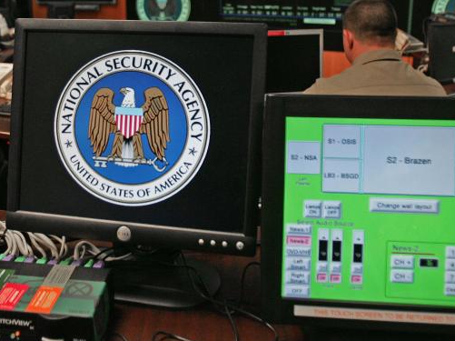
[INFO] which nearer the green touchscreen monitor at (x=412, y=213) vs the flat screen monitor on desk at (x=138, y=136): The green touchscreen monitor.
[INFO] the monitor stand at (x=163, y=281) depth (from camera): 927 mm.
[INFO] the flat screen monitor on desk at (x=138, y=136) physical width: 396 mm.
